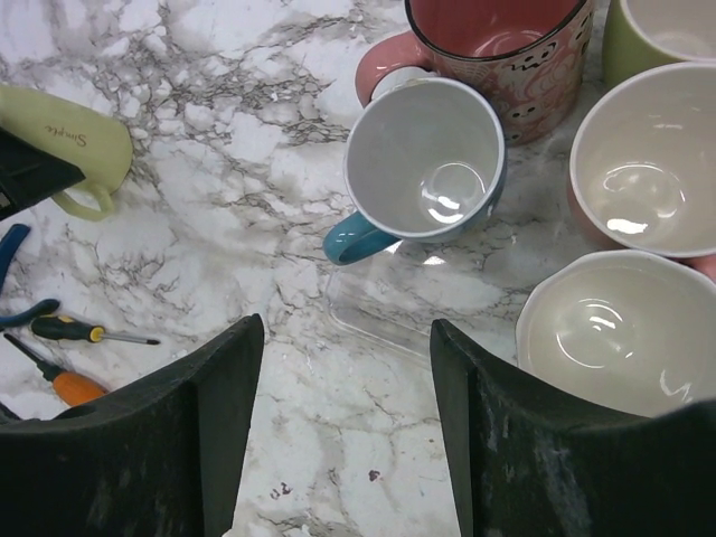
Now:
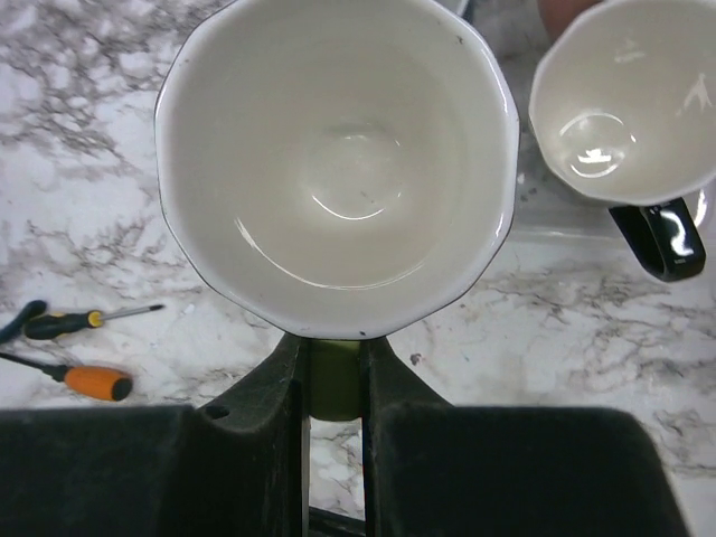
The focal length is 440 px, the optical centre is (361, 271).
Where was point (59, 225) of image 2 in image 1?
[91, 237]
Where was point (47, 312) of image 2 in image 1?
[57, 313]
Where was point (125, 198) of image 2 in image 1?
[154, 233]
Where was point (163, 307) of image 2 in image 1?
[160, 343]
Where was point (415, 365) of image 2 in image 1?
[372, 481]
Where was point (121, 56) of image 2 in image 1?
[187, 105]
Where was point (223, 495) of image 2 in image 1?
on the gripper
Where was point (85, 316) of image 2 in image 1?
[89, 329]
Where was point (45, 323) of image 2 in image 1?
[51, 325]
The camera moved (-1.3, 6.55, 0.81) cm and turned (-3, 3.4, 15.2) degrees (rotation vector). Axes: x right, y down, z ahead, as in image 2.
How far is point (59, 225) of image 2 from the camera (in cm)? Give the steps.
In image 1: (91, 237)
Lens distortion: small
Corrected for the turn = (91, 237) rotated by (3, -3.4, -15.2) degrees = (51, 291)
Shift in y = 291 - 225 = 66 px
Pixels from centre = 291 - 271 = 20 px
Depth = (focal length * move down - pixels from centre * move ahead) / shift = (440 * 6.55 - 20 * 0.81) / 66 = (2882 - 16.2) / 66 = 2865.8 / 66 = 43.4 cm
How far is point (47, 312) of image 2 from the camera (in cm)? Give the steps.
In image 1: (57, 313)
Lens distortion: small
Corrected for the turn = (57, 313) rotated by (3, -3.4, -15.2) degrees = (40, 376)
Shift in y = 376 - 312 = 64 px
Pixels from centre = 376 - 271 = 105 px
Depth = (focal length * move down - pixels from centre * move ahead) / shift = (440 * 6.55 - 105 * 0.81) / 64 = (2882 - 85.05) / 64 = 2796.95 / 64 = 43.7 cm
